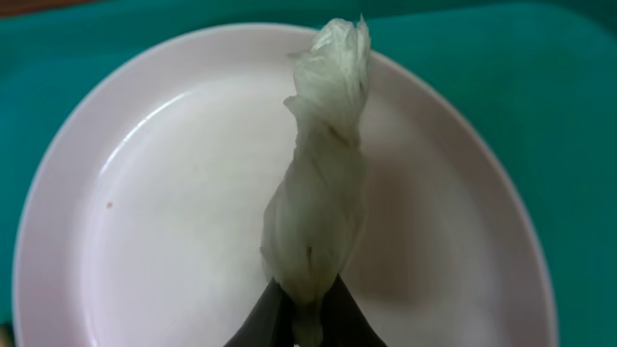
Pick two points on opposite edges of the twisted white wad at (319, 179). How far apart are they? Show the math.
True size: about 3.1 cm
Edge pixels: (286, 173), (366, 188)
Size in the image = sqrt((366 - 286)^2 + (188 - 173)^2) = 81 px
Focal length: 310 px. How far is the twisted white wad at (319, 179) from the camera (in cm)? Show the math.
Depth = focal length * true size / size in the image = 310 * 3.1 / 81 = 11.9 cm
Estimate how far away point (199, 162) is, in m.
0.129
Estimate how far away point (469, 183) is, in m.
0.105
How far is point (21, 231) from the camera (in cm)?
12.8
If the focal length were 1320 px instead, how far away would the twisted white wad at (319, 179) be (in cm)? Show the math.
Depth = focal length * true size / size in the image = 1320 * 3.1 / 81 = 50.5 cm
